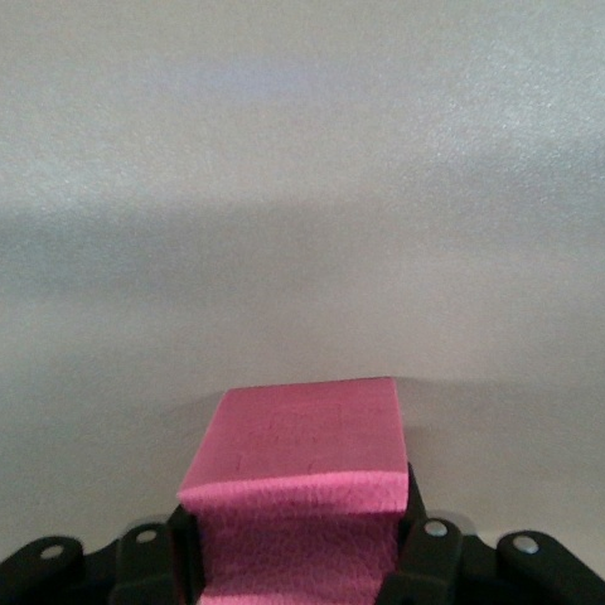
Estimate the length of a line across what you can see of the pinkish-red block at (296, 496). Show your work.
Actual span ≈ 5.5 cm
Opposite edges: (183, 505), (406, 488)
Apparent span = √((406 − 183)² + (505 − 488)²) = 224 px
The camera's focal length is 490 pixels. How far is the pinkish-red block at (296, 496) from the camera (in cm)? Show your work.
Distance = focal length × actual span ÷ apparent span = 490 × 5.5 ÷ 224 = 12.0 cm
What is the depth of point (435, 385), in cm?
17.2
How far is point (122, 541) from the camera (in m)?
0.11
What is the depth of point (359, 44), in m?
0.15
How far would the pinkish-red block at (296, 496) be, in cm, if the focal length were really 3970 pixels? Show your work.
Distance = focal length × actual span ÷ apparent span = 3970 × 5.5 ÷ 224 = 97.5 cm
